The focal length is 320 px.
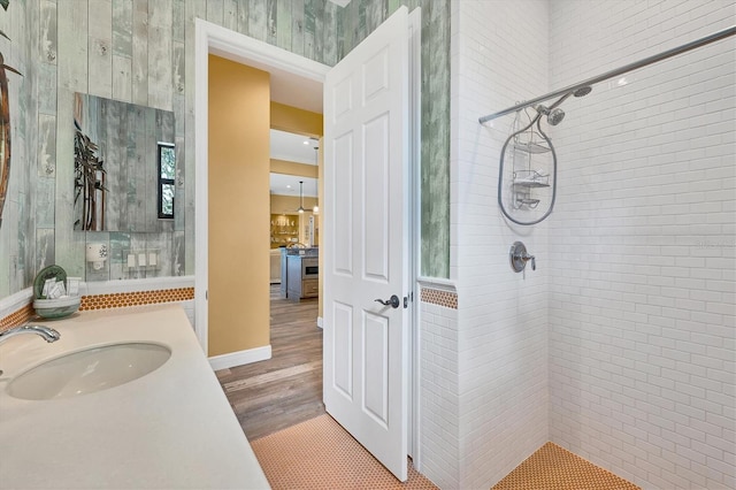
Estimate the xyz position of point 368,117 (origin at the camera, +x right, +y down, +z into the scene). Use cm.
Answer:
(0, -71, 177)

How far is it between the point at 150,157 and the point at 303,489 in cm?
189

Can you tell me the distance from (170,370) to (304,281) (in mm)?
5366

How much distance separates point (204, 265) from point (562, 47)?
253 centimetres

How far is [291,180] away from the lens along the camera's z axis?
8938 mm

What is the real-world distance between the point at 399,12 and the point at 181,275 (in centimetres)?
180

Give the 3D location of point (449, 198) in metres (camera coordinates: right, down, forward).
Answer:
(0.40, -0.23, 1.56)

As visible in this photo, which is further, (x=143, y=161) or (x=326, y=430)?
(x=326, y=430)

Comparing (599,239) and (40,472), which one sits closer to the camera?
(40,472)

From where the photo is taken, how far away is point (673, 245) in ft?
5.09

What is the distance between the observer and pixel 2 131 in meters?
1.11

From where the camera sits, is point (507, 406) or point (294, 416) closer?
point (507, 406)

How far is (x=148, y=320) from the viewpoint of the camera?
1.42 m

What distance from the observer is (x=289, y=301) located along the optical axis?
614 cm

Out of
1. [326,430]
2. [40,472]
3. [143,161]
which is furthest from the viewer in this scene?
[326,430]

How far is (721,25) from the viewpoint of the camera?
55.7 inches

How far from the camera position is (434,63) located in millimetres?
1635

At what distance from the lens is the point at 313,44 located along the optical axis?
2260mm

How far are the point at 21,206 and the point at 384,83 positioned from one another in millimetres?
1682

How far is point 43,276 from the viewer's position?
137cm

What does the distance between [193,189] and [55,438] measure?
1459 millimetres

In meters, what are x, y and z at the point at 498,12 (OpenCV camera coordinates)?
(0.68, -1.22, 1.66)

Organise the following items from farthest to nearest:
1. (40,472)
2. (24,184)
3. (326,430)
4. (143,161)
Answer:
1. (326,430)
2. (143,161)
3. (24,184)
4. (40,472)
